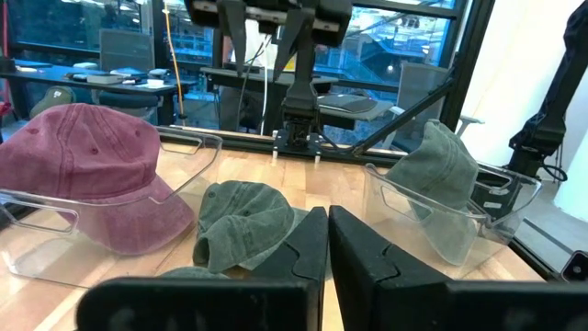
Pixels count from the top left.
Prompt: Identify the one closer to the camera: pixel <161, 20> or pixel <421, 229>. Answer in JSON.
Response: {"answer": "pixel <421, 229>"}

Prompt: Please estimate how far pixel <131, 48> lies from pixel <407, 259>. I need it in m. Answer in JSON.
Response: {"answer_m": 2.75}

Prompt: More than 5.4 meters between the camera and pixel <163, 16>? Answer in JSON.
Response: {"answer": false}

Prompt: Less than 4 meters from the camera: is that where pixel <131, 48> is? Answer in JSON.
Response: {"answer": true}

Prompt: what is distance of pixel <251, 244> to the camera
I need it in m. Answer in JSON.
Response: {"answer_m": 0.31}

